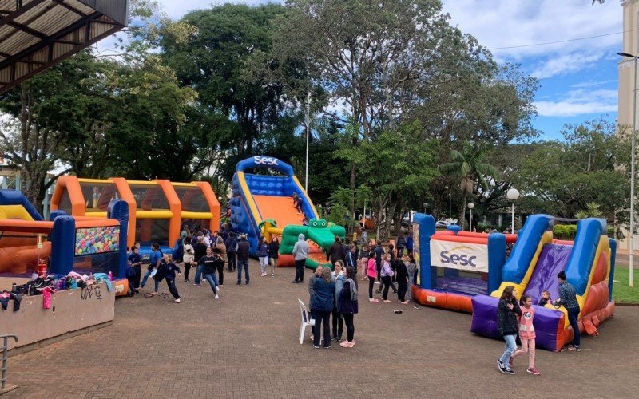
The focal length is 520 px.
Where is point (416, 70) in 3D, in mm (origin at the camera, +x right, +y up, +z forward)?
(6315, 8393, 33719)

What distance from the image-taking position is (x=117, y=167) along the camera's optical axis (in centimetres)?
3897

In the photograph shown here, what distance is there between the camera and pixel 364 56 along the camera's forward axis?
33531mm

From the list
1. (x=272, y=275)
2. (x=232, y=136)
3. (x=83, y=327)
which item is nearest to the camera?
(x=83, y=327)

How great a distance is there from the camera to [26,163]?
2814cm

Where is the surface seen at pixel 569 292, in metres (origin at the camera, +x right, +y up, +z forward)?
(4.69, -1.75, 9.73)

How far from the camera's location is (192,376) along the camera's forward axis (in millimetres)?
7543

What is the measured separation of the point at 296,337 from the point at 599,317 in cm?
713

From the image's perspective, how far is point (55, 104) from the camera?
85.3 ft

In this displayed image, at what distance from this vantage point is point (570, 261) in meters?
10.8

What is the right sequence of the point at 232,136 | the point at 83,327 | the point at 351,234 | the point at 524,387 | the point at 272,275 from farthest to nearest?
the point at 232,136
the point at 351,234
the point at 272,275
the point at 83,327
the point at 524,387

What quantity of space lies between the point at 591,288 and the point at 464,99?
2477 centimetres

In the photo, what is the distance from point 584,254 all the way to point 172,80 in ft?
83.9

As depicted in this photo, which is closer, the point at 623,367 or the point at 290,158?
the point at 623,367

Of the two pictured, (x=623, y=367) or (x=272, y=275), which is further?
(x=272, y=275)

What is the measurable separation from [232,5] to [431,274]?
3293 centimetres

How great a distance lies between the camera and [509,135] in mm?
40875

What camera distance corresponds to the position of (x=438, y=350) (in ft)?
30.9

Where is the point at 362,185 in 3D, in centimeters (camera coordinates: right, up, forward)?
(250, 82, 3031)

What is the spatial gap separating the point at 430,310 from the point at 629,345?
4.37 meters

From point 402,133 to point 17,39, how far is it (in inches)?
869

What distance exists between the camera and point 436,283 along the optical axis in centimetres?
1347

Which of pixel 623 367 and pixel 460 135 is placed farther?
pixel 460 135
